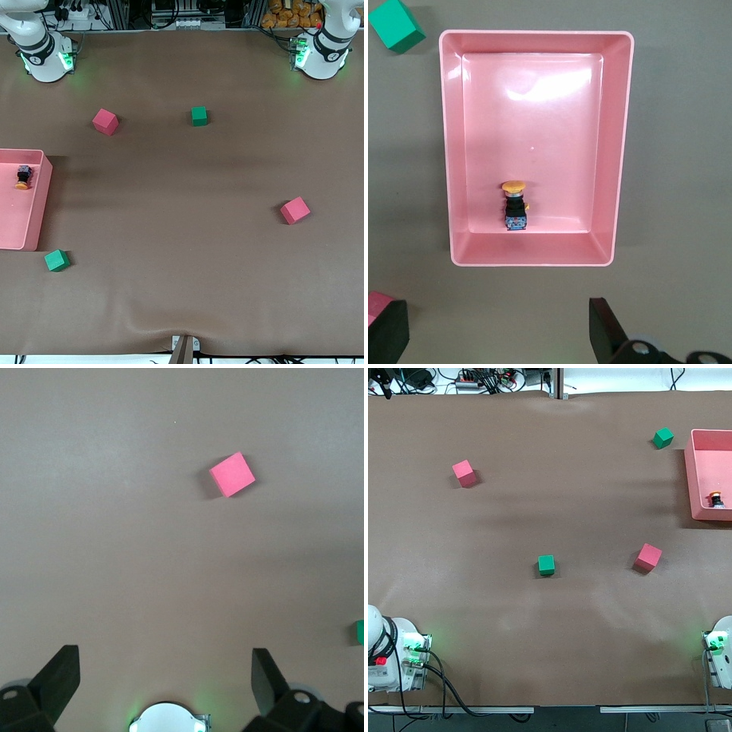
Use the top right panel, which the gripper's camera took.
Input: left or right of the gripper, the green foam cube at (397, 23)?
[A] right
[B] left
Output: B
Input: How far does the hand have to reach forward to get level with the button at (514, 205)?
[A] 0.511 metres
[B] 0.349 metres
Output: B
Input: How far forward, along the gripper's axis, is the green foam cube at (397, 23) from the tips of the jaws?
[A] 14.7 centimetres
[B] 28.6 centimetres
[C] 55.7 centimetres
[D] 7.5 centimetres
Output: B
